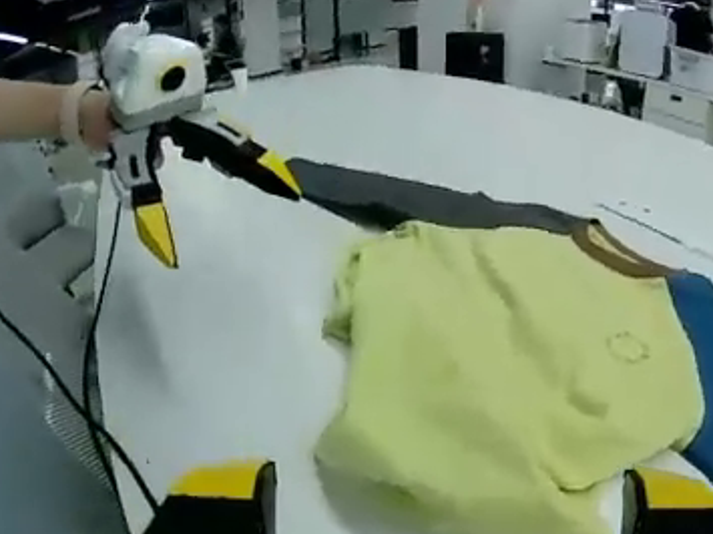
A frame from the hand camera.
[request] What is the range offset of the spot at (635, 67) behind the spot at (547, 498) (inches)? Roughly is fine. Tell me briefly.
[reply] The gap is 65 inches.
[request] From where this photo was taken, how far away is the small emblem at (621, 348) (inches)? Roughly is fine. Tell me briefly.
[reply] It's roughly 10 inches from the lens.
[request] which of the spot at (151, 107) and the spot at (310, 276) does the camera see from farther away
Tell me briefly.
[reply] The spot at (310, 276) is the farther one.
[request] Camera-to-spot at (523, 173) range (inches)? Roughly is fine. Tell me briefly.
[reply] Depth: 22 inches.
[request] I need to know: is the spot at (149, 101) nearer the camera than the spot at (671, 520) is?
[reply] no
